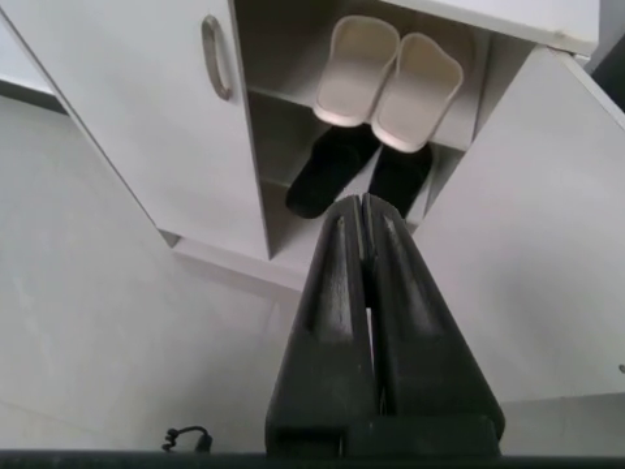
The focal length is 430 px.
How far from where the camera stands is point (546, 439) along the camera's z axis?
3.323 feet

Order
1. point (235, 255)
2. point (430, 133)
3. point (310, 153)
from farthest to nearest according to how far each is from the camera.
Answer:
point (235, 255)
point (310, 153)
point (430, 133)

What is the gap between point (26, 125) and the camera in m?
1.25

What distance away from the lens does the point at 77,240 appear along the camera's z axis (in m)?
1.14

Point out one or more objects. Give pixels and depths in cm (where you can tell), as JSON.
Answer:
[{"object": "white slippers", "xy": [388, 80]}, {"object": "black slippers", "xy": [396, 177], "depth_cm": 72.0}, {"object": "open door", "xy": [568, 261]}]

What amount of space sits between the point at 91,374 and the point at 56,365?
9.0cm

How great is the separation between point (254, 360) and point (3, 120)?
1.00 m

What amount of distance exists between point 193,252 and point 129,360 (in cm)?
30.4

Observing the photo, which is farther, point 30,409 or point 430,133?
point 30,409

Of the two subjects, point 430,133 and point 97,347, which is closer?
point 430,133

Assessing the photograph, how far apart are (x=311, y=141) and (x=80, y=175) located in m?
0.74

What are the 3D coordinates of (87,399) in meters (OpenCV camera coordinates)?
(-0.530, 0.390, 1.029)

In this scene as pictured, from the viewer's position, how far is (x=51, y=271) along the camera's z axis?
111.7cm

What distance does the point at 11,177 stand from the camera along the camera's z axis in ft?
3.98

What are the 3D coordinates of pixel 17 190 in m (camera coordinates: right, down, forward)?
(-0.806, -0.120, 1.198)

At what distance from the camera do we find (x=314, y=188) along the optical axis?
0.76m

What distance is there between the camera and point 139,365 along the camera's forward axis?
3.456 ft

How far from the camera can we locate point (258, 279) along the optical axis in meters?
1.09
